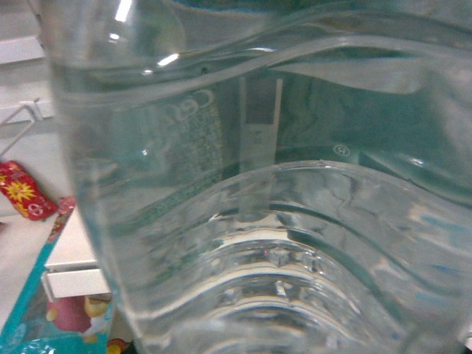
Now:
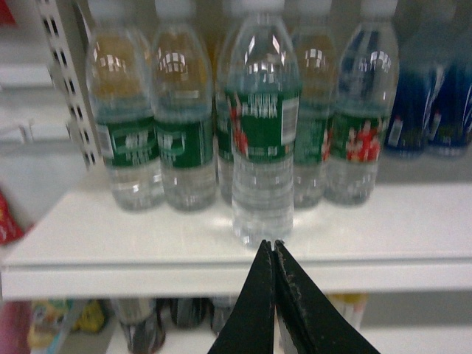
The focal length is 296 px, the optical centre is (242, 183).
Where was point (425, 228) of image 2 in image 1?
out of view
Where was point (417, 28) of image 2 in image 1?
out of view
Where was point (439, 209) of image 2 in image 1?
out of view
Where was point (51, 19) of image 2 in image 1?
out of view
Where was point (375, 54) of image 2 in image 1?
out of view
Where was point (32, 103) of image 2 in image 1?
[31, 78]
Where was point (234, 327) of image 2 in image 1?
on the gripper
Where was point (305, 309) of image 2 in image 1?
on the gripper
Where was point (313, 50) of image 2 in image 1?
out of view
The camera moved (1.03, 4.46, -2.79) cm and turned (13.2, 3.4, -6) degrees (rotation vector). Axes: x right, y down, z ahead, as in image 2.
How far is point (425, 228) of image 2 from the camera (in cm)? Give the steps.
Match in image 1: out of view, so can't triangulate
Estimated depth ≈ 32.4 cm
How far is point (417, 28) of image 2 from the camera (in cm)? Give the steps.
Match in image 1: out of view, so can't triangulate
Estimated depth ≈ 41.9 cm
